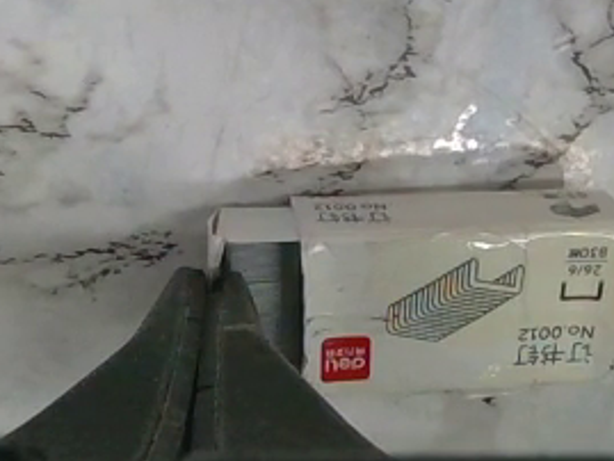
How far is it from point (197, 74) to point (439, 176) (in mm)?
47

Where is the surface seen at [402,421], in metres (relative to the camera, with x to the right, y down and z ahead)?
(0.018, 0.037, 0.178)

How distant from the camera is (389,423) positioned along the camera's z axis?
178mm

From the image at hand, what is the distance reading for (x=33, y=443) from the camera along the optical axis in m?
0.078

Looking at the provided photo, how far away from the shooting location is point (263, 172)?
0.499 ft

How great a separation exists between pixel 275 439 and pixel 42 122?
0.080 m

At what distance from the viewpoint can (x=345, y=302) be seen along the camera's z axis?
146mm

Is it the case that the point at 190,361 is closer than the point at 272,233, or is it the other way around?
the point at 190,361

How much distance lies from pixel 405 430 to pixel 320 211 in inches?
2.17

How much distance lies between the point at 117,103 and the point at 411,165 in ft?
0.170

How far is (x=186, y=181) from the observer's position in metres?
0.150

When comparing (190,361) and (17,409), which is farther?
(17,409)

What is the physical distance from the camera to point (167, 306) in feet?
0.406

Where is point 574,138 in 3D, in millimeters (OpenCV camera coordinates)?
(47, -17, 162)

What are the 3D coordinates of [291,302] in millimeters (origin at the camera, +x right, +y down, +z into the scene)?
(-3, 12, 148)

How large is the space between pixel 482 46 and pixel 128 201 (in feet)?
0.213

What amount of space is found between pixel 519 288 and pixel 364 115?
0.038m

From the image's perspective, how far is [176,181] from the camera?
14.9 centimetres

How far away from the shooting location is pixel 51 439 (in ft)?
0.262

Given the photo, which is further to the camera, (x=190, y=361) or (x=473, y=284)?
(x=473, y=284)

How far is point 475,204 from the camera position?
152 millimetres
